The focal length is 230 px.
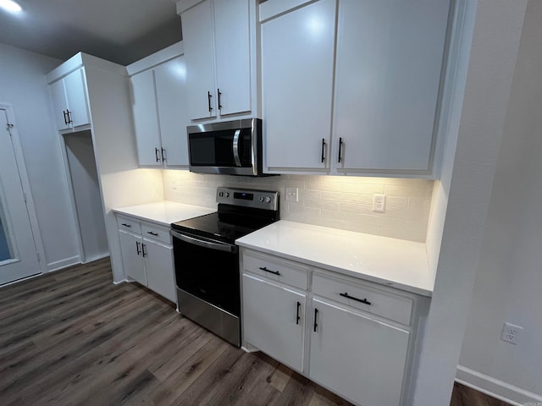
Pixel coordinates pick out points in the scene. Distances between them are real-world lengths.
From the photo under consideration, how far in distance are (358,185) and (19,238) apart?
3.87 meters

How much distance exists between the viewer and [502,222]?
1.25m

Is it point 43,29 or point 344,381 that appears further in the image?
point 43,29

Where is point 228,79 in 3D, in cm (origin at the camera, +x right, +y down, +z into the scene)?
(-32, -92, 168)

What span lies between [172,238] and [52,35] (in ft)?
7.89

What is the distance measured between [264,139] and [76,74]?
7.40ft

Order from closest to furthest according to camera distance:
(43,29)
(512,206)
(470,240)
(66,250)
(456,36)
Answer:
(470,240), (456,36), (512,206), (43,29), (66,250)

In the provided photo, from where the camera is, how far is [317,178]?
176cm

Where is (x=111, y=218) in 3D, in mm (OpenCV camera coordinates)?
(-1801, 177, 2547)

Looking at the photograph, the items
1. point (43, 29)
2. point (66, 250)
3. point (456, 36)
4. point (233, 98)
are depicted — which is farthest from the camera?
point (66, 250)

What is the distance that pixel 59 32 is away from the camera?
2.21 meters

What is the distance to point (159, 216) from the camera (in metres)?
2.23

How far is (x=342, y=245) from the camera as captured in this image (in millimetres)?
1436

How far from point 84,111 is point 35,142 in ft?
3.19

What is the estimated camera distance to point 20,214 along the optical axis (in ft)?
8.88

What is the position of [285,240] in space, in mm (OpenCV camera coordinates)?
(100, 254, 1521)

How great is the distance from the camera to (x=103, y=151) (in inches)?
95.3

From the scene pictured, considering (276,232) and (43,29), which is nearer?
(276,232)

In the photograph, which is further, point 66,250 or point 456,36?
point 66,250

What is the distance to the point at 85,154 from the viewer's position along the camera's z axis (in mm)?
3127

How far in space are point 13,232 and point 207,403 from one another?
10.2ft

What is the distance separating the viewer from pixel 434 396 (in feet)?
3.26

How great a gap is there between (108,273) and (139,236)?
1.14m
